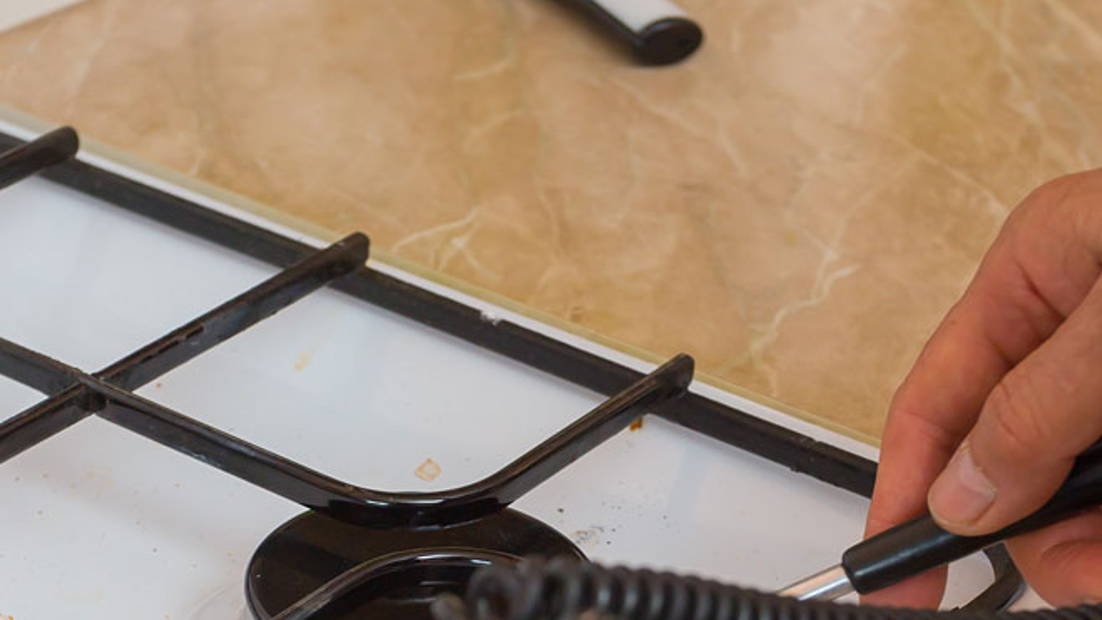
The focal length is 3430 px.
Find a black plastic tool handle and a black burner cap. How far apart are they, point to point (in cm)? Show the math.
Black plastic tool handle: pixel (1099, 477), depth ≈ 83.8 cm
Black burner cap: pixel (393, 602), depth ≈ 83.2 cm
Difference in the image plane ≈ 17.5 cm
Depth difference = 83.8 - 83.2 = 0.6 cm
Distance = sqrt(difference in the image plane^2 + depth difference^2) = sqrt(17.5^2 + 0.6^2) = 17.5 cm
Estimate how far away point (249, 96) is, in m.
1.116
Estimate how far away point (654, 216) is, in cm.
105.7
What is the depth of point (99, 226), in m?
1.013
